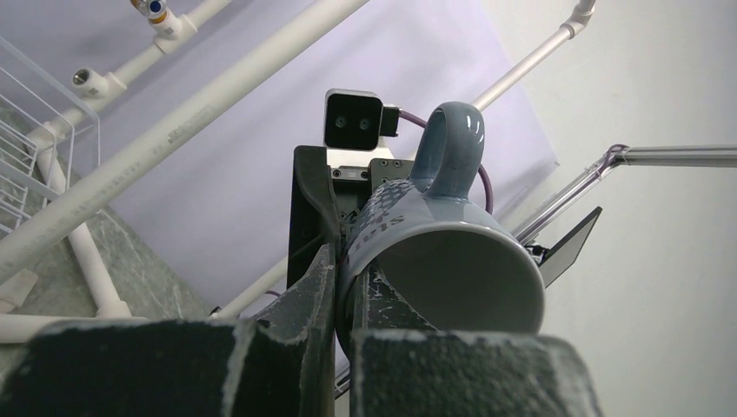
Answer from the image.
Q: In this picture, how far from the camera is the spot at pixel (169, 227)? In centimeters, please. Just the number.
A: 73.1
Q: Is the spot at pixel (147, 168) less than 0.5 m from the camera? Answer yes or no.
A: yes
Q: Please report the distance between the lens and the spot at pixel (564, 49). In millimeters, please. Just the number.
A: 956
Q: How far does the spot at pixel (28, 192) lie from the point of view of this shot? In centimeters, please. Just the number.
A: 51.3
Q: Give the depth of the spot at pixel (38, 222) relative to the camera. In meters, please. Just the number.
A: 0.280
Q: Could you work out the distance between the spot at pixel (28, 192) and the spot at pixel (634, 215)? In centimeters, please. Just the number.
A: 140.2
